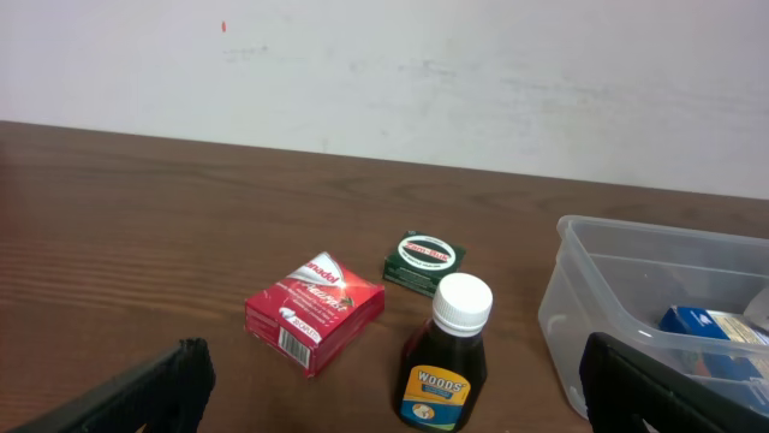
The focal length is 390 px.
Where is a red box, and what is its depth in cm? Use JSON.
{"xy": [308, 314], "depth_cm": 28.1}
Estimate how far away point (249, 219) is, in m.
0.44
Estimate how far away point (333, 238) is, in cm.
42.7
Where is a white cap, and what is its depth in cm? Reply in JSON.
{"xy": [463, 298], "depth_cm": 20.4}
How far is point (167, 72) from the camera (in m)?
0.55
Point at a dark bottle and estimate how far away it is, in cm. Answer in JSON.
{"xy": [441, 377], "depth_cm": 22.2}
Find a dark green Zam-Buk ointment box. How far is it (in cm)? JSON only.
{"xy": [425, 257], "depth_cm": 37.2}
